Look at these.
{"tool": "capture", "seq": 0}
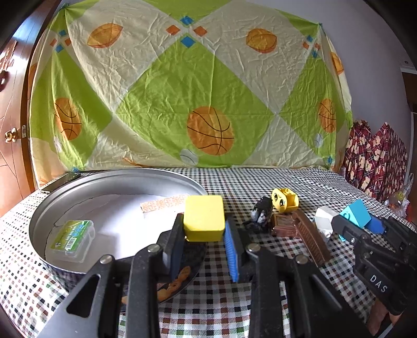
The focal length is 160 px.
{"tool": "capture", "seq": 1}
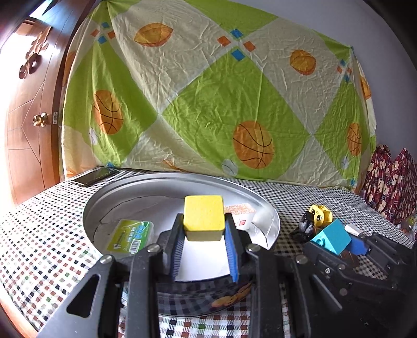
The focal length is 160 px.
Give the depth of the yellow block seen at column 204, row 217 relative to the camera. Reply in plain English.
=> The estimated depth of the yellow block seen at column 204, row 217 from the camera is 109mm.
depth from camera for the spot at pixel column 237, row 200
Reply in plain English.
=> In this image, the depth of the spot at pixel column 237, row 200 is roughly 307mm.
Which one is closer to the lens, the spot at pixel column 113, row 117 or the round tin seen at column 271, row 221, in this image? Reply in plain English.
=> Looking at the spot at pixel column 113, row 117 and the round tin seen at column 271, row 221, the camera sits closer to the round tin seen at column 271, row 221.
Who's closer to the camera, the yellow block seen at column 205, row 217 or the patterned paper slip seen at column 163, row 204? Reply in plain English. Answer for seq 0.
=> The nearer to the camera, of the yellow block seen at column 205, row 217 and the patterned paper slip seen at column 163, row 204, is the yellow block.
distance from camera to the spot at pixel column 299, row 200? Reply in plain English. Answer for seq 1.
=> The camera is separated from the spot at pixel column 299, row 200 by 433mm.
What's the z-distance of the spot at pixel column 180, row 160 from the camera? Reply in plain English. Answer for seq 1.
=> Looking through the camera, the spot at pixel column 180, row 160 is about 539mm away.
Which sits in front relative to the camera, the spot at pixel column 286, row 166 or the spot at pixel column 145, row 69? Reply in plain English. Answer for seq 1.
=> Of the spot at pixel column 145, row 69 and the spot at pixel column 286, row 166, the one nearer the lens is the spot at pixel column 145, row 69.
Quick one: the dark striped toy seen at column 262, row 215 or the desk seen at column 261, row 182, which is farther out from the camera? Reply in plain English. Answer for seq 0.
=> Of the pair the desk seen at column 261, row 182 and the dark striped toy seen at column 262, row 215, the one farther out is the desk.
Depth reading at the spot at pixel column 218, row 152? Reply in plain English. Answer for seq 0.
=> In camera coordinates, the spot at pixel column 218, row 152 has a depth of 523mm.
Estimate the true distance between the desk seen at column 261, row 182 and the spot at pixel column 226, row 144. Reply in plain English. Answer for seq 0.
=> Between the desk seen at column 261, row 182 and the spot at pixel column 226, row 144, the distance is 167mm.
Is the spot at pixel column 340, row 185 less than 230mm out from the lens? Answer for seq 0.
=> no
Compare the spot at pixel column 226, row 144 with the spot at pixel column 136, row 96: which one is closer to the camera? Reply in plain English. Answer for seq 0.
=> When the spot at pixel column 226, row 144 and the spot at pixel column 136, row 96 are compared by distance to the camera, the closer is the spot at pixel column 136, row 96.
